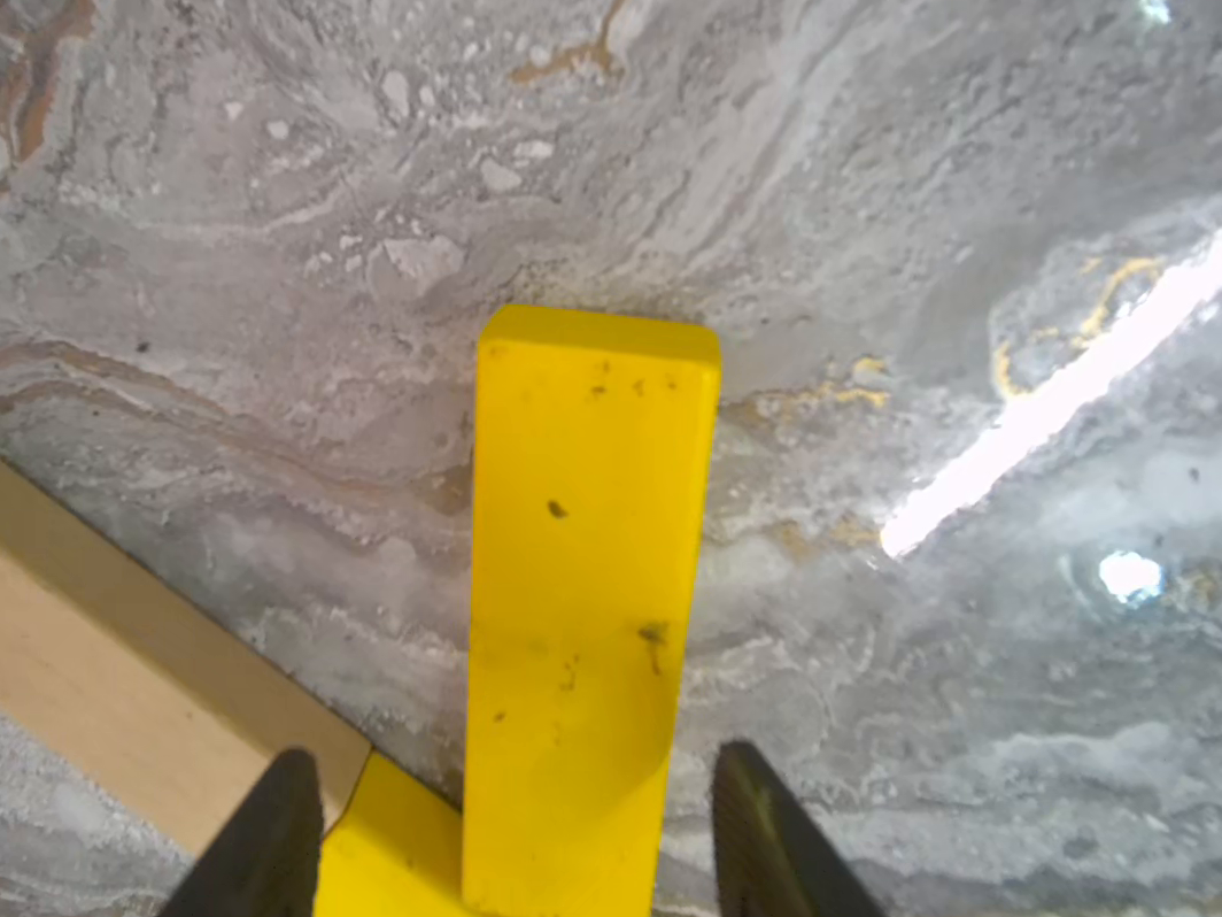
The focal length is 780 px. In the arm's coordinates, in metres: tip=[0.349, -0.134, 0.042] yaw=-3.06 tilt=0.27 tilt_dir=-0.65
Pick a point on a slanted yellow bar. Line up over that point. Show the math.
Slanted yellow bar: at (586, 599)
Spot straight below the gripper: (538, 697)
Gap right in the picture ≈ 0.006 m
Gap up in the picture ≈ 0.016 m
Picture right, in the arm's axes = (cos(yaw), sin(yaw)) = (cos(-3.06), sin(-3.06)) = (-0.997, -0.082)
Picture up, in the arm's axes = (-sin(yaw), cos(yaw)) = (0.082, -0.997)
Move = gap right × picture right + gap up × picture up = 0.006 × (-0.997, -0.082) + 0.016 × (0.082, -0.997) = (-0.005, -0.016) m
New position = tip + move = (0.349, -0.134) + (-0.005, -0.016) = (0.344, -0.150) m
Distance to move = √((-0.005)² + (-0.016)²) = 0.017 m
Lined up already (within 0.02 m)? 0.017 < 0.02, so yes
